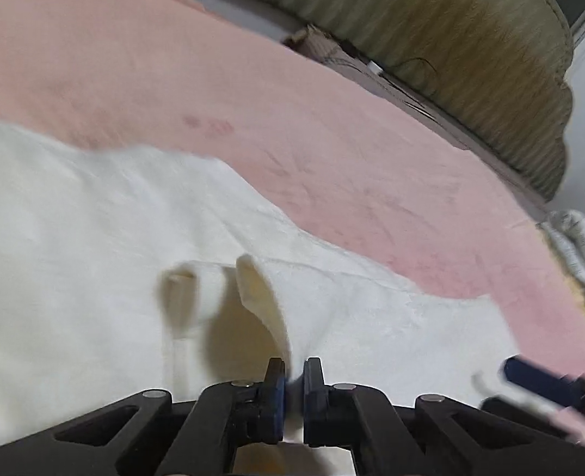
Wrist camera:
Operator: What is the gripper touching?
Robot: A white cloth.
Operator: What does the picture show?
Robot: A close-up of a dark gripper at a bunched white cloth on a pink bed cover, with an olive padded headboard behind.
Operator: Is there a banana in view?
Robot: No, there isn't.
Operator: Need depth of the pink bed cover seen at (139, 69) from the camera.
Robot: 13.3 inches.
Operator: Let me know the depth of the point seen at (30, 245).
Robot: 5.7 inches.
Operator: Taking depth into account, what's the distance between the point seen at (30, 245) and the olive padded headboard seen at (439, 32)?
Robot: 66.4 inches.
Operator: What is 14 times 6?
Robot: 14 times 6 is 84.
